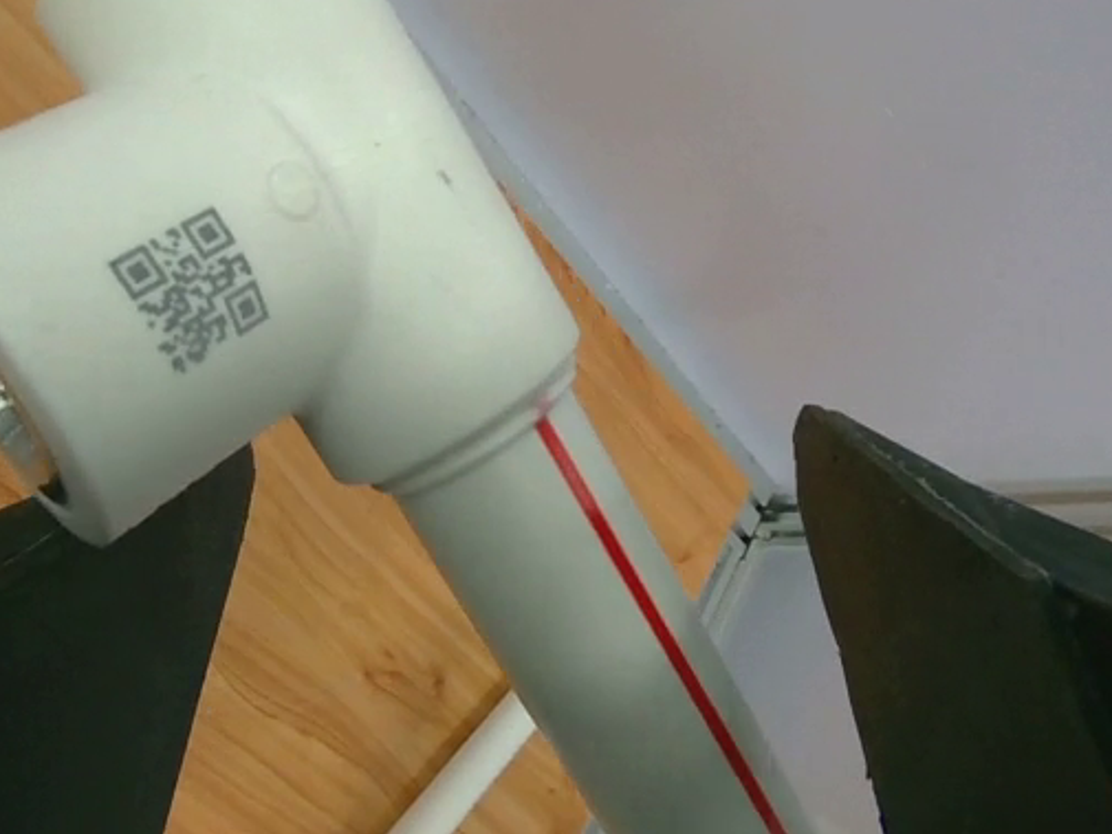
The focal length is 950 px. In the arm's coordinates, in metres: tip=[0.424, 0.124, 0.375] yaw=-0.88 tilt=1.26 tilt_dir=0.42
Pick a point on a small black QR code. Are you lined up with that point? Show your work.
Small black QR code: pixel (181, 273)
Going straight down, the gripper lands at: (19, 532)
Offset right in the image ~ -0.063 m, after correcting for the viewing angle (in raw pixels, the point is right of the landing spot)
Offset up in the image ~ 0.002 m
Image right, in the arm's axes = (cos(yaw), sin(yaw)) = (cos(-0.88), sin(-0.88)) = (0.637, -0.771)
Image up, in the arm's axes = (-sin(yaw), cos(yaw)) = (0.771, 0.637)
Move = offset right * image right + offset up * image up = -0.063 * (0.637, -0.771) + 0.002 * (0.771, 0.637) = (-0.039, 0.050) m
Goal = tip + move = (0.424, 0.124) + (-0.039, 0.050) = (0.385, 0.174) m
Length of the move = sqrt((-0.039)**2 + 0.050**2) = 0.063 m
Lined up (within 0.02 m)? 0.063 >= 0.02, so no
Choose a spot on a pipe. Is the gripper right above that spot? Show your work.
Pipe: pixel (448, 797)
Going straight down, the gripper lands at: (19, 532)
Offset right in the image ~ 0.220 m
Offset up in the image ~ -0.130 m
Image right, in the arm's axes = (cos(yaw), sin(yaw)) = (cos(-0.88), sin(-0.88)) = (0.637, -0.771)
Image up, in the arm's axes = (-sin(yaw), cos(yaw)) = (0.771, 0.637)
Move = offset right * image right + offset up * image up = 0.220 * (0.637, -0.771) + (-0.130) * (0.771, 0.637) = (0.040, -0.252) m
Goal = tip + move = (0.424, 0.124) + (0.040, -0.252) = (0.464, -0.128) m
Length of the move = sqrt(0.040**2 + (-0.252)**2) = 0.255 m
Lined up (within 0.02 m)? 0.255 >= 0.02, so no
